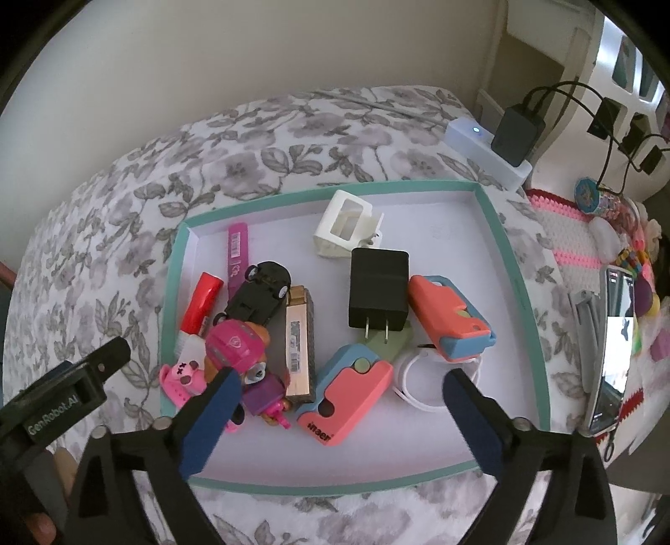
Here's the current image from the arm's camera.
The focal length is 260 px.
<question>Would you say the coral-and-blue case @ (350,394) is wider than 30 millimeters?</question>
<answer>yes</answer>
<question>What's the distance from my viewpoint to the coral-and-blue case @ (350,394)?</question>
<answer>157 millimeters</answer>
